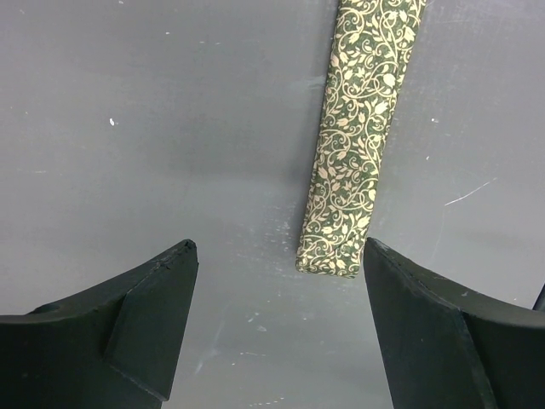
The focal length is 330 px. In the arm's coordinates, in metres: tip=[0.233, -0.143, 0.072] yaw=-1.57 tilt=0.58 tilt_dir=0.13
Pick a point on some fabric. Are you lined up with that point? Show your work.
Fabric: at (375, 30)
Where the gripper would land: (288, 207)
Offset right in the image ≈ 0.043 m
Offset up in the image ≈ 0.095 m
Image right, in the arm's axes = (cos(yaw), sin(yaw)) = (cos(-1.57), sin(-1.57)) = (0.001, -1.000)
Image up, in the arm's axes = (-sin(yaw), cos(yaw)) = (1.000, 0.001)
Move = offset right * image right + offset up * image up = 0.043 * (0.001, -1.000) + 0.095 * (1.000, 0.001) = (0.095, -0.043) m
Goal = tip + move = (0.233, -0.143) + (0.095, -0.043) = (0.328, -0.186) m
Length of the move = sqrt(0.095^2 + (-0.043)^2) = 0.104 m
Lined up (within 0.02 m)? 0.104 >= 0.02, so no
